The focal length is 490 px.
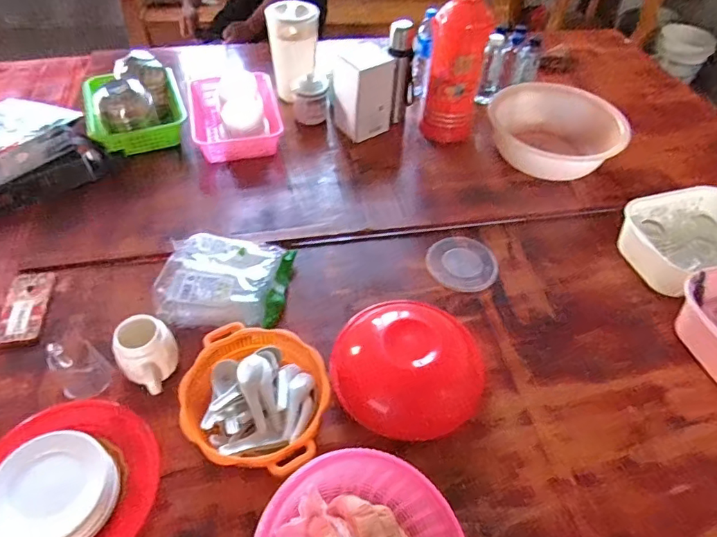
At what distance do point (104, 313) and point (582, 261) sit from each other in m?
0.958

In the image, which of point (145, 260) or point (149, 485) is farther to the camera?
point (145, 260)

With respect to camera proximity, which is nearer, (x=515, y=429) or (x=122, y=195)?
(x=515, y=429)

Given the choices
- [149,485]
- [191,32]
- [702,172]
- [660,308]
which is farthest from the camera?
[191,32]

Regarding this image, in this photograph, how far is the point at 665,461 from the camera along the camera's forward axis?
0.771 metres

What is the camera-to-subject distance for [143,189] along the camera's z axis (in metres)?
1.116

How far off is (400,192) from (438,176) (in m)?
0.106

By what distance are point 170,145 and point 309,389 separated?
29.62 inches

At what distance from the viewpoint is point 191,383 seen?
0.750 meters

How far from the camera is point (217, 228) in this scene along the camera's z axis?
1.049 m

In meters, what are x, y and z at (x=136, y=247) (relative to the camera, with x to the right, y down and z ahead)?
(-0.464, -0.044, 1.023)

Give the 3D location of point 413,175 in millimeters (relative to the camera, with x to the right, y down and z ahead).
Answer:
(136, -230, 1207)

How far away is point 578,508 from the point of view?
2.372ft

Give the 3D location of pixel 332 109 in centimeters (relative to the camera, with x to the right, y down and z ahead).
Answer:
(-6.9, -42.6, 131.3)

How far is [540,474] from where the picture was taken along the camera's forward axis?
75.0 centimetres

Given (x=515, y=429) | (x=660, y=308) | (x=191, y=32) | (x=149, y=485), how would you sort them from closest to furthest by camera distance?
(x=149, y=485) → (x=515, y=429) → (x=660, y=308) → (x=191, y=32)

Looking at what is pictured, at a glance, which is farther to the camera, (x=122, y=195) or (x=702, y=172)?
(x=702, y=172)

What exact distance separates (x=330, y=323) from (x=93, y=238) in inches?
21.16

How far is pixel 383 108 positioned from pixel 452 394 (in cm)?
75.2

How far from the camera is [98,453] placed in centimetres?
68.8

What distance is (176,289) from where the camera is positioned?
870 mm

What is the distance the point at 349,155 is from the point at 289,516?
3.122 feet

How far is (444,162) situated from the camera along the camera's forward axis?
3.988 ft
